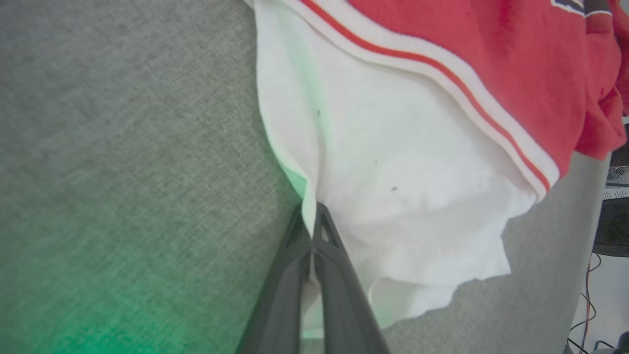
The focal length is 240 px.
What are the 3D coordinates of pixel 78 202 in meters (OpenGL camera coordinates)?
(-0.059, -0.008, -0.059)

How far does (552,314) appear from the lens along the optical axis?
16.0 centimetres

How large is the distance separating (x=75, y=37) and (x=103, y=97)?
0.02 metres

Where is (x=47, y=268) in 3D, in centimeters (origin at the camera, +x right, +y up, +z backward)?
(-6.3, -2.3, -5.4)

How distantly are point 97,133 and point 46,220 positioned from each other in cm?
2.3

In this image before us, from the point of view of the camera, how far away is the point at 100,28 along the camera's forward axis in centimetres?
6.0

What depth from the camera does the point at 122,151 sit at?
0.06 m

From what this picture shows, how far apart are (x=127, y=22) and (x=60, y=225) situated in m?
0.06

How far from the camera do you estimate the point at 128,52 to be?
6.3 centimetres

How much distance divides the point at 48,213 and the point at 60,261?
1.2cm

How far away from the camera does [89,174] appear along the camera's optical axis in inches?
2.31

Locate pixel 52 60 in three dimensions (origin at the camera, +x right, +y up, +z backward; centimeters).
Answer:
(-6.4, 2.8, -5.6)

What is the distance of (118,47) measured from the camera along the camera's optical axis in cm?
6.2

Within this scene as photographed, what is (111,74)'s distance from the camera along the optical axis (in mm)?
61

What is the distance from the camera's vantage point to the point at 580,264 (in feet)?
0.59

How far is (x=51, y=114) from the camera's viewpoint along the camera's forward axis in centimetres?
5.5
